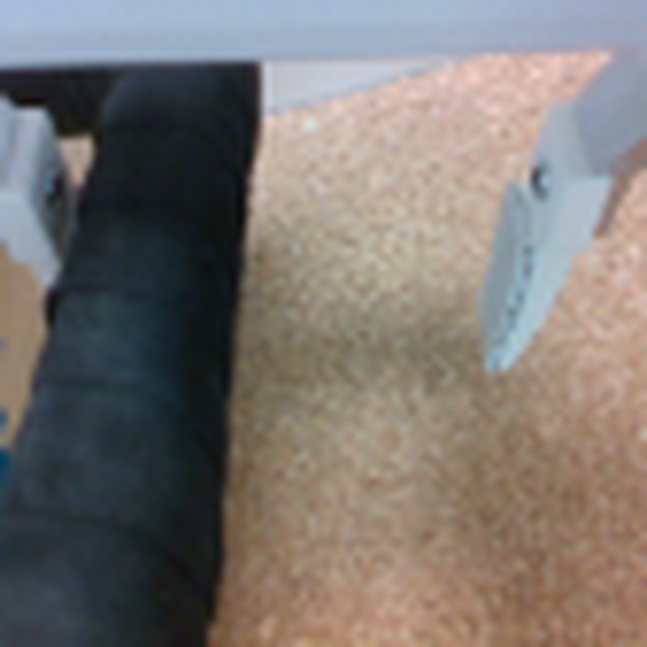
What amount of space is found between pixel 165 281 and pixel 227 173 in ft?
0.100

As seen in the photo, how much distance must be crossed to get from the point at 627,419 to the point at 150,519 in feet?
0.656

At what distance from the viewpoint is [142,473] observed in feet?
0.300

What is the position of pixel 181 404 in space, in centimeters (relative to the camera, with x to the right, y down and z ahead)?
(-1.9, 1.0, 10.1)

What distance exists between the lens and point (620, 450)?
0.249 metres

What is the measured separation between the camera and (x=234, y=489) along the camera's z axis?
0.286 meters

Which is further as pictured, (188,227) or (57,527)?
(188,227)

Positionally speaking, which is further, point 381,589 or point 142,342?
point 381,589

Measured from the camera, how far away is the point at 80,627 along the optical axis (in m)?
0.079

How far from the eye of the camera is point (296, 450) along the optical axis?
0.943 feet

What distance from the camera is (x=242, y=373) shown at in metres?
0.316

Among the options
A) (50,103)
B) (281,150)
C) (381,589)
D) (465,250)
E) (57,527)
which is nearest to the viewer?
(57,527)

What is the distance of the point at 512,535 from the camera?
245 millimetres

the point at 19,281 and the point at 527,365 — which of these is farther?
the point at 527,365

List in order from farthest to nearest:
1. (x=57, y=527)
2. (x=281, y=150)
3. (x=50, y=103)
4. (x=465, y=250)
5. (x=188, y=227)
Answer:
(x=281, y=150) > (x=465, y=250) > (x=50, y=103) > (x=188, y=227) > (x=57, y=527)

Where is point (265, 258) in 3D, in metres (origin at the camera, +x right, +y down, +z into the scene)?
(-0.028, -0.029, 0.348)

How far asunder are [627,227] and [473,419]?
93 mm

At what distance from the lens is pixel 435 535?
253mm

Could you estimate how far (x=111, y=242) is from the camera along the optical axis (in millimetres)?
118

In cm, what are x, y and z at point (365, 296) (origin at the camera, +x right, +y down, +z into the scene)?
(1.3, -1.1, 31.8)

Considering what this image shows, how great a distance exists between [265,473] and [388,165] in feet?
0.492

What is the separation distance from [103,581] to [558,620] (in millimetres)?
178
